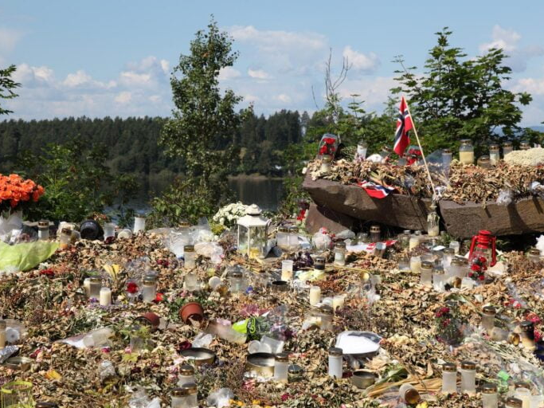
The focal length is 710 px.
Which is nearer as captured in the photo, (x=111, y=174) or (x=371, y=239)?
(x=371, y=239)

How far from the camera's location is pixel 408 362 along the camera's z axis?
5.44m

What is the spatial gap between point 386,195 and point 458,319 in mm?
3615

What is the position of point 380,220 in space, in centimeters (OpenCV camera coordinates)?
(152, 23, 993)

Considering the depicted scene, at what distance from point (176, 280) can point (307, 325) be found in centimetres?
188

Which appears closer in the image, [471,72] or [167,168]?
[471,72]

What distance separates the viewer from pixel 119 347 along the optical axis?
575 centimetres

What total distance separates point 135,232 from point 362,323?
173 inches

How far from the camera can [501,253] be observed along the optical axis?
8869 millimetres

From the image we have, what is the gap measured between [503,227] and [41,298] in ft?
18.9

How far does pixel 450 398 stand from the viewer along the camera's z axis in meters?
4.93

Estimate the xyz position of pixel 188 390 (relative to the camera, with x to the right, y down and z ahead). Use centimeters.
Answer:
(-55, 123, 466)

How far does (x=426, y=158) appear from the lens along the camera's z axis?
35.0 ft

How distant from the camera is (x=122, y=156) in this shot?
2314 inches

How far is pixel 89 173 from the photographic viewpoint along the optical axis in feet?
42.6

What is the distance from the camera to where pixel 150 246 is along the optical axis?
8890 millimetres

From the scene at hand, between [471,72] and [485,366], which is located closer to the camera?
[485,366]

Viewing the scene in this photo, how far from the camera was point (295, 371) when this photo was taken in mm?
5352

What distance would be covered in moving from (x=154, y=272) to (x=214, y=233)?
2496 mm

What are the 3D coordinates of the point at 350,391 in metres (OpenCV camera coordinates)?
(0.56, 1.35, 5.07)

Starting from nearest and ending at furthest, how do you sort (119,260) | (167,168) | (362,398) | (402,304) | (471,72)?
(362,398) → (402,304) → (119,260) → (471,72) → (167,168)

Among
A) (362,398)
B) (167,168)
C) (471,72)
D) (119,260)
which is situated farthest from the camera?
(167,168)

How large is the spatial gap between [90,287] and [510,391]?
3.98m
